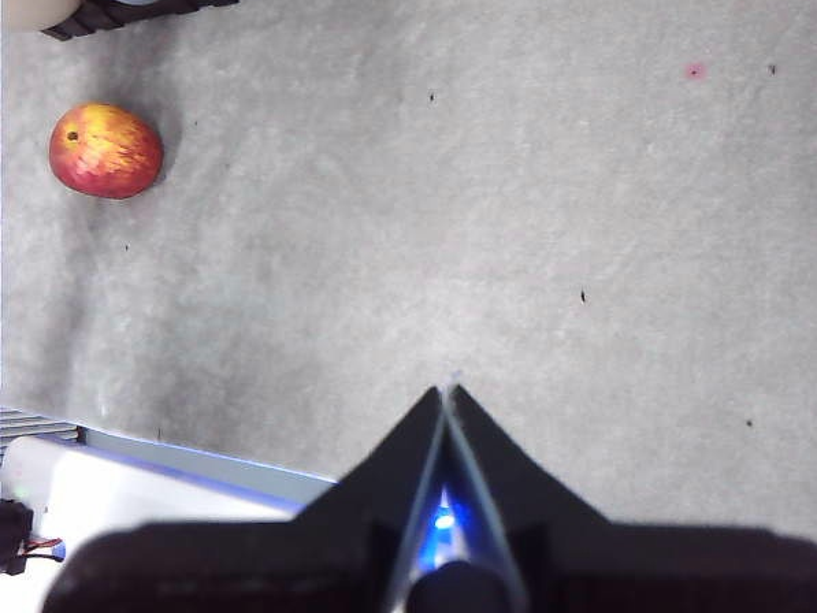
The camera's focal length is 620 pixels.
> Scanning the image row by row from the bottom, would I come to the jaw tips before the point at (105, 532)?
no
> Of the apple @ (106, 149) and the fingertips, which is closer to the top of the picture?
the apple @ (106, 149)
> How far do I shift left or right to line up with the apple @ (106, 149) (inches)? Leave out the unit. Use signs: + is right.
-10.0
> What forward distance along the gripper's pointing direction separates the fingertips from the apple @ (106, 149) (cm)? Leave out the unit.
35.3
